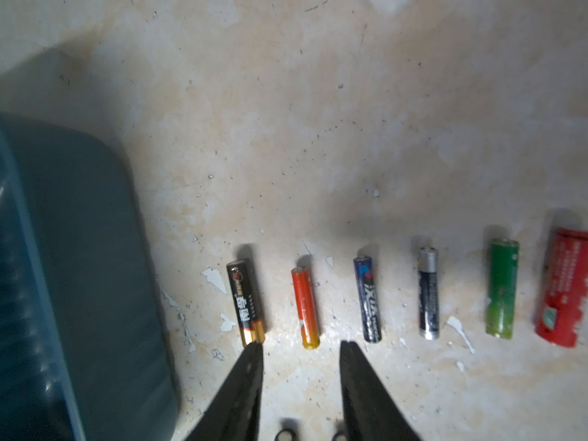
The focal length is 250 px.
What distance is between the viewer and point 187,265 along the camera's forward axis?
6.64 inches

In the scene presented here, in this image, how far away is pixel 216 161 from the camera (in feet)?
0.506

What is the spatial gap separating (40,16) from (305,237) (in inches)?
9.70

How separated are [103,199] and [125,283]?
49 mm

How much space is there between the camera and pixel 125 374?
14.0 centimetres

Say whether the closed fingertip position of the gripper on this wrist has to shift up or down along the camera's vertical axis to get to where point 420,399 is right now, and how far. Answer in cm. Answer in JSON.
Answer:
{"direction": "down", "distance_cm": 4.3}

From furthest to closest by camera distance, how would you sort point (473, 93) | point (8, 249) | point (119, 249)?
point (8, 249), point (119, 249), point (473, 93)

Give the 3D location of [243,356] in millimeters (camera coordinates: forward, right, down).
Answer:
(83, -17, 42)

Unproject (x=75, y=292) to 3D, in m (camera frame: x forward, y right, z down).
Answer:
(0.120, -0.108, 0.033)

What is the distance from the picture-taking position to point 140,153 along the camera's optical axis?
6.60 inches

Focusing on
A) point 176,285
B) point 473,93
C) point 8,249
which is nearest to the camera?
point 473,93

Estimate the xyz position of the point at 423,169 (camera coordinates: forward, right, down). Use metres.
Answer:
(0.126, 0.065, -0.024)

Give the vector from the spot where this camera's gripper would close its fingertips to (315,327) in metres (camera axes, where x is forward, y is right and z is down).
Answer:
(0.047, 0.009, 0.007)

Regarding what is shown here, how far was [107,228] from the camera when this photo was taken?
0.144 metres

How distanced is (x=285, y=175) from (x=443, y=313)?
0.109 m

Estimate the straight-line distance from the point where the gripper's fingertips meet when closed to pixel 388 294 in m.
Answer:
0.065

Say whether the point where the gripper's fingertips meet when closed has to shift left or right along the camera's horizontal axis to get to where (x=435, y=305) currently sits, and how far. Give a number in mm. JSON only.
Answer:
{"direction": "right", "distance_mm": 66}

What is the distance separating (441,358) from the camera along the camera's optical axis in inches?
5.29

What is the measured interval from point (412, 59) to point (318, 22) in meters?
0.052

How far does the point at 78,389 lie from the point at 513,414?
213mm

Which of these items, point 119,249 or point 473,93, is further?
point 119,249

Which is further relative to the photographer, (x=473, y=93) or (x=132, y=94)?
(x=132, y=94)

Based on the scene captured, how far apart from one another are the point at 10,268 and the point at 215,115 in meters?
0.217

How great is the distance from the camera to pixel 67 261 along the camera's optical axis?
0.118 m

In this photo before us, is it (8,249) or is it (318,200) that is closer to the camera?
(318,200)

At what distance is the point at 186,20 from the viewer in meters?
0.148

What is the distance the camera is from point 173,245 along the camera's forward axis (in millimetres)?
169
